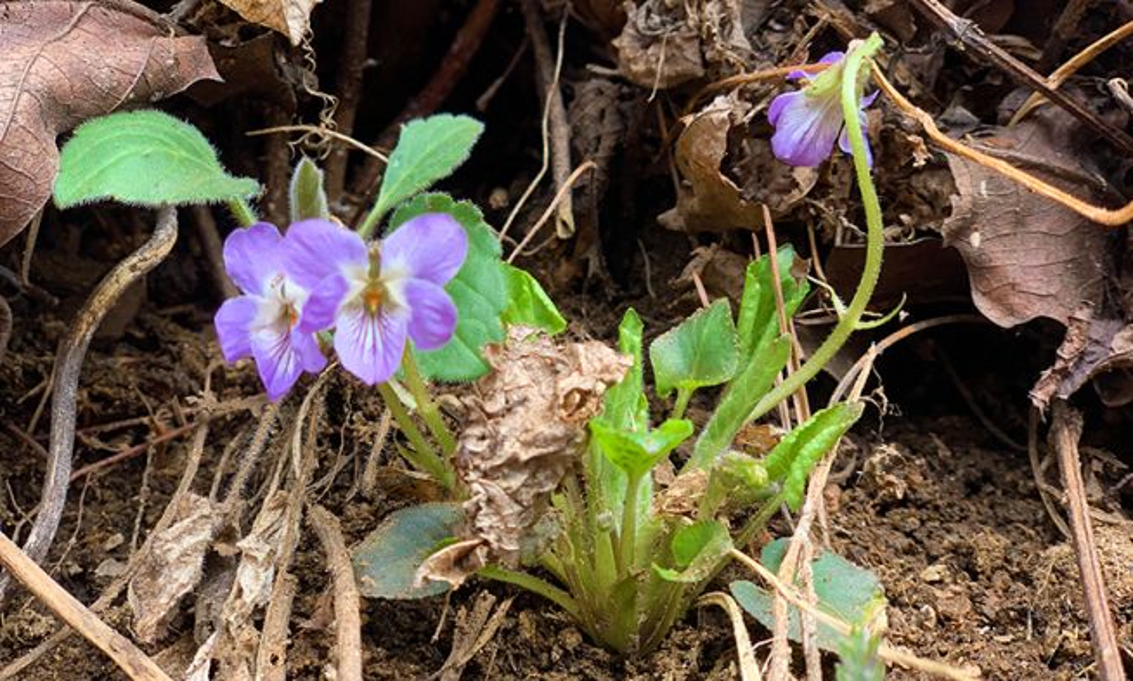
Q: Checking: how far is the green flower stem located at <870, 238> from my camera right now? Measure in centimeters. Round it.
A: roughly 20 centimeters
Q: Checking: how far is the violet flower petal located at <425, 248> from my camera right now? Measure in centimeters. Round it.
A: roughly 18 centimeters
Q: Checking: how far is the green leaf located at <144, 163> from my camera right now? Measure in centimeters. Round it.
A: roughly 19 centimeters
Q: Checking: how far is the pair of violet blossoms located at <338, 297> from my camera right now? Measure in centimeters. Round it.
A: roughly 18 centimeters
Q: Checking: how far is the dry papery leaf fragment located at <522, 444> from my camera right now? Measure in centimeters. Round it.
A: roughly 19 centimeters
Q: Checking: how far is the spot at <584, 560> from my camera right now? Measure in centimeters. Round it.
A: roughly 21 centimeters
